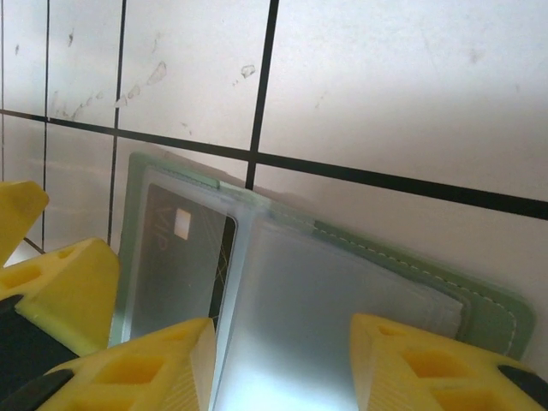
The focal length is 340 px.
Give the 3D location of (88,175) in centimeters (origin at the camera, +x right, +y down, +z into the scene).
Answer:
(-11.2, -2.1, 20.3)

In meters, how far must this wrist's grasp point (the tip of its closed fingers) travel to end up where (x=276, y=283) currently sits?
0.03

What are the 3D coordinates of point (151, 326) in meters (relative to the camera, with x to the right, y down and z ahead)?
(-0.060, 0.058, 0.166)

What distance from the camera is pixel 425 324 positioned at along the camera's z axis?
0.290 feet

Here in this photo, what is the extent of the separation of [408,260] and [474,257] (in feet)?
0.05

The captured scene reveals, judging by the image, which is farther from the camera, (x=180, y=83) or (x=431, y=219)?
(x=180, y=83)

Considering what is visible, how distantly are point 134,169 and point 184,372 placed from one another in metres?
0.13

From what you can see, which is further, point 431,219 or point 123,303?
point 123,303

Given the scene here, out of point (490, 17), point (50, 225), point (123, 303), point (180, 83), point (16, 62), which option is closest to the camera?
point (490, 17)

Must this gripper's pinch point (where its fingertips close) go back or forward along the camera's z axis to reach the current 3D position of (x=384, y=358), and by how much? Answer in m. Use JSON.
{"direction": "back", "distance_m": 0.026}

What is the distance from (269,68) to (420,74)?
0.05 m

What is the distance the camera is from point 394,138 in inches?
3.60

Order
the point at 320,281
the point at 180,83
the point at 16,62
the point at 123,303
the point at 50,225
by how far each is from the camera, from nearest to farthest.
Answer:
the point at 320,281 < the point at 180,83 < the point at 123,303 < the point at 50,225 < the point at 16,62

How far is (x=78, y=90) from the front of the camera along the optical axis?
20.6 cm

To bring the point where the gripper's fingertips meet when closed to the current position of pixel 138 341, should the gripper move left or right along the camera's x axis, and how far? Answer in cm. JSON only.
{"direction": "left", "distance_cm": 3.3}

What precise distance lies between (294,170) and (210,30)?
0.07 m

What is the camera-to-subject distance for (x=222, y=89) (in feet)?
0.43

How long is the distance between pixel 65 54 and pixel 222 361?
21.0 cm

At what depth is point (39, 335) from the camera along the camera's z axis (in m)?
0.09

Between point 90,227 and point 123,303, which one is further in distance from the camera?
point 90,227

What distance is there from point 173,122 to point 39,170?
167 millimetres

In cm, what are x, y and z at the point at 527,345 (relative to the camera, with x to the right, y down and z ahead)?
(5.7, 3.1, 7.6)

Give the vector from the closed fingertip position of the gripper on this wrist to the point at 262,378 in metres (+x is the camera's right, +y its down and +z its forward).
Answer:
(-0.006, 0.027, 0.030)

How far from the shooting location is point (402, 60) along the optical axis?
0.09 metres

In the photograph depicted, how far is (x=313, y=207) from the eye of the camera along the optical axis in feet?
0.35

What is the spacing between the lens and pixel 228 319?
13.3cm

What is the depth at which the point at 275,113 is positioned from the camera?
0.12 metres
